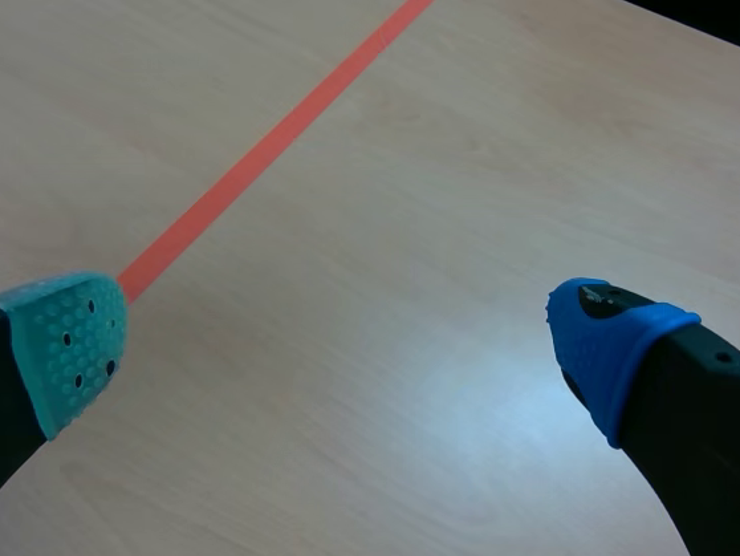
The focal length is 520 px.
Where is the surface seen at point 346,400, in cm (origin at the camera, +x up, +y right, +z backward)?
(-7.1, -1.3, -30.1)

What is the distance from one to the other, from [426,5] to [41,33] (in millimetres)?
341

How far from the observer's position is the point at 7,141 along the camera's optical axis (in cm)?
37.3

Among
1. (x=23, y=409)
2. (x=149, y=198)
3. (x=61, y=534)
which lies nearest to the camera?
(x=23, y=409)

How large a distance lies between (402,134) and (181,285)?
20.6 cm

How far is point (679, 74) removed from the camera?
1.604 ft

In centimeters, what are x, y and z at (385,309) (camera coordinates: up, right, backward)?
(-2.0, 1.0, -33.3)

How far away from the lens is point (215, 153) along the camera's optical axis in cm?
38.6

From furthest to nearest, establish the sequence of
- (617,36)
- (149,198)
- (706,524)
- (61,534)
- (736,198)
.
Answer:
(617,36) → (736,198) → (149,198) → (61,534) → (706,524)

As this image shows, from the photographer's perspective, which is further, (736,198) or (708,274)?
(736,198)

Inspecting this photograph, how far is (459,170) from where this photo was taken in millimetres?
400

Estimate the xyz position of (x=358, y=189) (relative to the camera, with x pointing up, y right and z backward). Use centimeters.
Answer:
(6.5, -0.8, -38.2)

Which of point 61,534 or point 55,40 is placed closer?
point 61,534

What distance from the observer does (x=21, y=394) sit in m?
0.09

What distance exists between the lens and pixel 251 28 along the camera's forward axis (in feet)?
1.52

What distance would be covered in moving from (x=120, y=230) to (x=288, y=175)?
0.12m

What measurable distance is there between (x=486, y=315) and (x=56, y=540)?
0.26m

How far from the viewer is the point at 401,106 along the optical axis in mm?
431

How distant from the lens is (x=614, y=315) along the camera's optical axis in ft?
0.28

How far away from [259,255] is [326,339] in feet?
0.24

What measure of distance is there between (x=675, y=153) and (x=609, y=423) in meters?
0.43

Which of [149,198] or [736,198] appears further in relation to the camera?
[736,198]

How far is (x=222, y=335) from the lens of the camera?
0.31 metres
